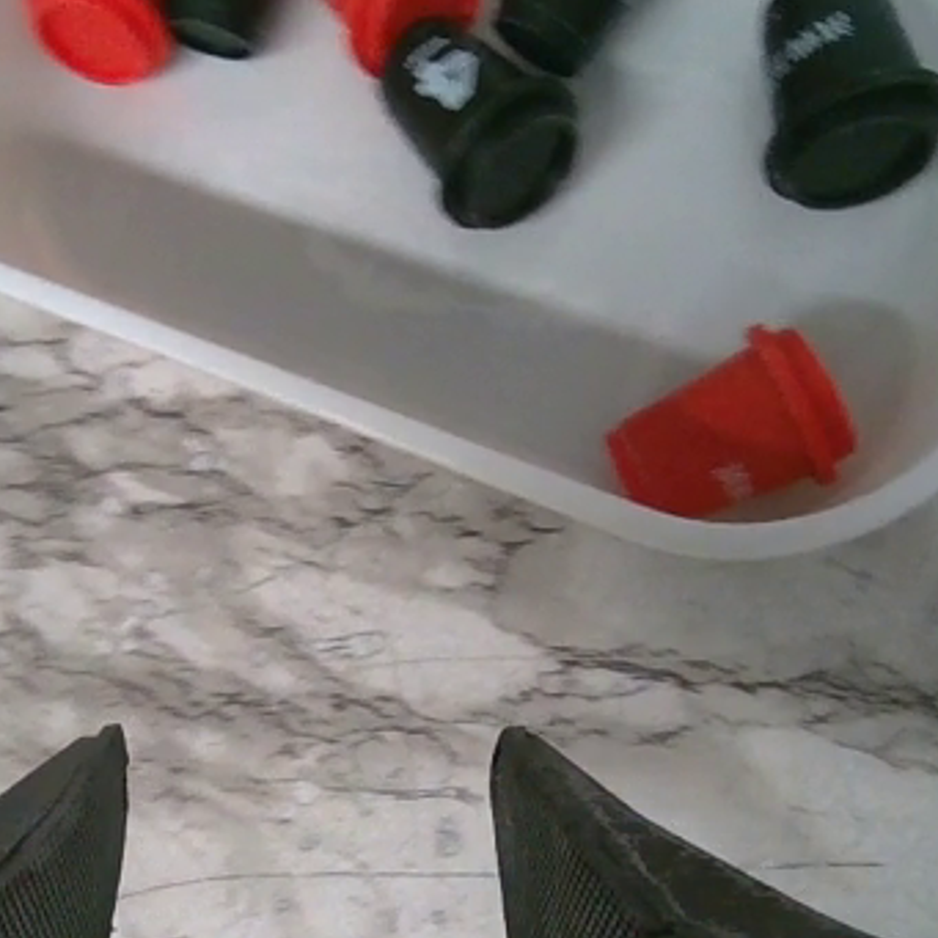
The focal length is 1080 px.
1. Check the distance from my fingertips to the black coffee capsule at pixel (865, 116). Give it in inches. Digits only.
6.9
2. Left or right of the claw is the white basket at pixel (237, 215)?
left
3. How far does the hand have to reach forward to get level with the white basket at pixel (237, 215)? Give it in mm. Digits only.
175
